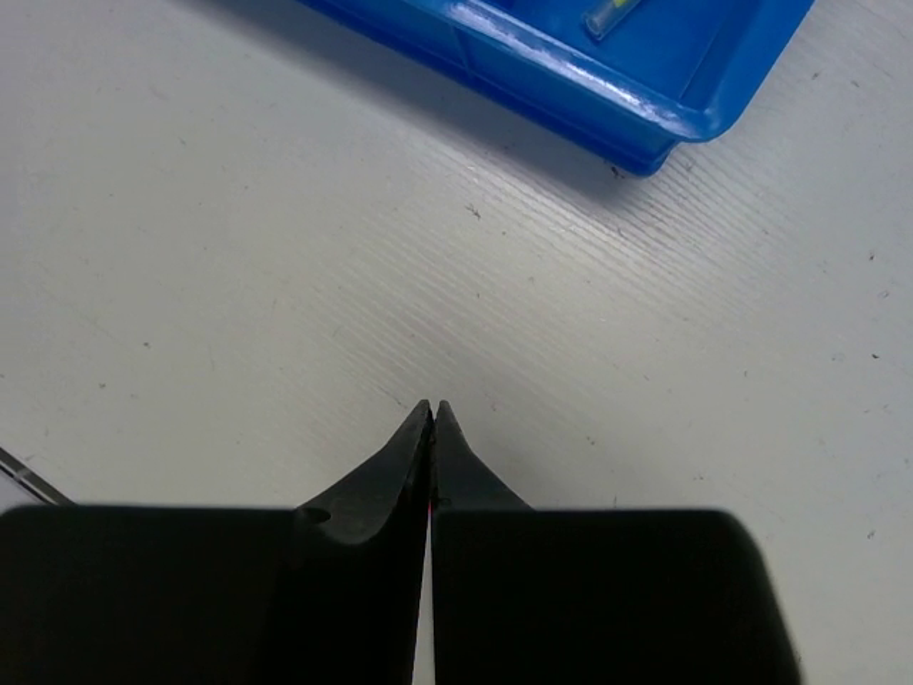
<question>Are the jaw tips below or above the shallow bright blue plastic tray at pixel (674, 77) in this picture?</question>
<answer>Below</answer>
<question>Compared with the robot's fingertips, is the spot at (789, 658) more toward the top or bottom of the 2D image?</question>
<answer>Bottom</answer>
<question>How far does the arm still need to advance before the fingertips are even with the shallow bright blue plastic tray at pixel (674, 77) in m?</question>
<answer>Approx. 0.147 m</answer>
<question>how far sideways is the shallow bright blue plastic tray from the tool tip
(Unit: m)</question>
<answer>0.093 m right</answer>
